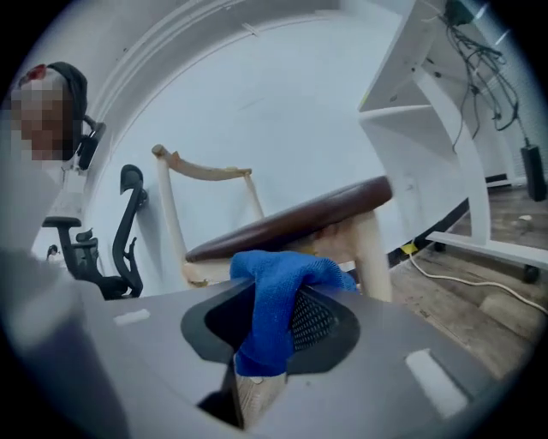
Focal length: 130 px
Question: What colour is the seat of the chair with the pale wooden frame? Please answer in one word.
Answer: Brown

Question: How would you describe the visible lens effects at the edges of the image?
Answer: Wide-angle distortion with dark corners

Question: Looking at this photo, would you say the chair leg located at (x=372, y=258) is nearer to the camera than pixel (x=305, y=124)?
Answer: yes

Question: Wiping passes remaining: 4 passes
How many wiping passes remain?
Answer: There are 4 passes remaining.

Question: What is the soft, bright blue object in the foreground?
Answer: The soft, bright blue object is a cloth.

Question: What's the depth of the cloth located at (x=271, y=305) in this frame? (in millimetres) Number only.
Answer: 83

